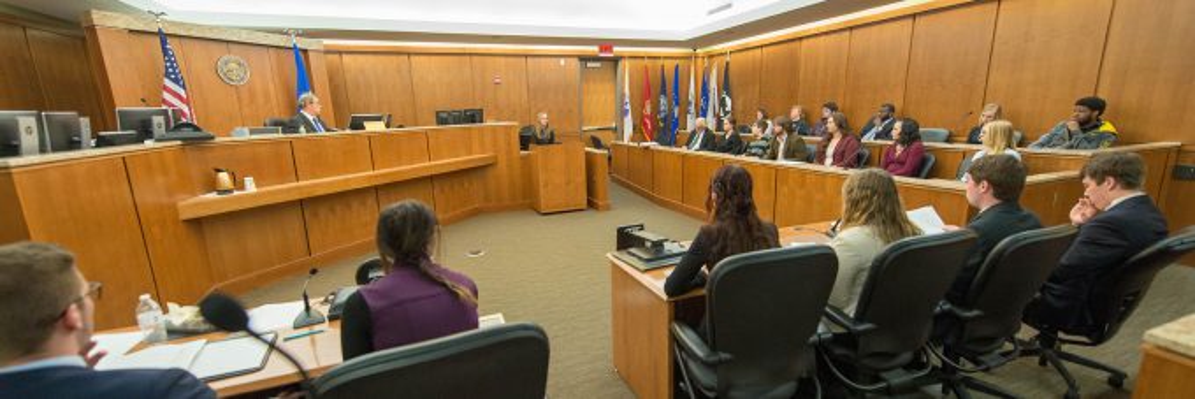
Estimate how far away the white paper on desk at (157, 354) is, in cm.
153.3
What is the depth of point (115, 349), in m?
1.64
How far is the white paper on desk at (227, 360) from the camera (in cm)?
153.3
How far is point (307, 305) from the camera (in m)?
1.79
